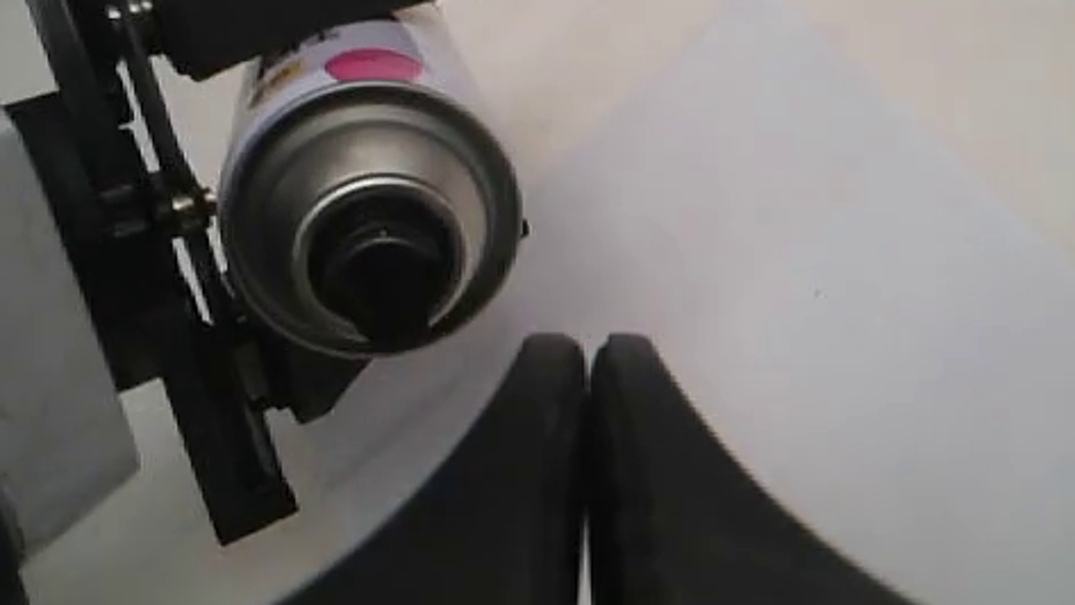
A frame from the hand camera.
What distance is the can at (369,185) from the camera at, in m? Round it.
0.23 m
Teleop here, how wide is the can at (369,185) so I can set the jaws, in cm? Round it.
6 cm
